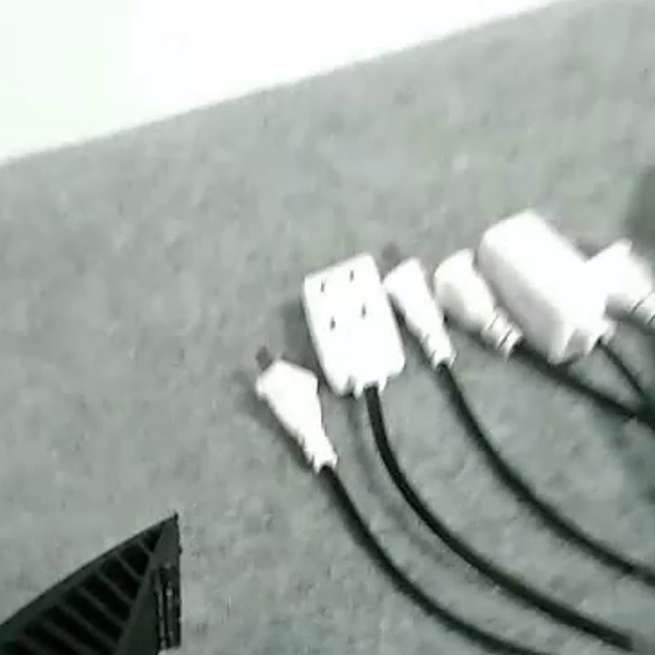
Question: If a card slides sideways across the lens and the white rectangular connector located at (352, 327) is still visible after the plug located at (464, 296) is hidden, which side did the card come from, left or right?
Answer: right

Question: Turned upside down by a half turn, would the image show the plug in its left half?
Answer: yes

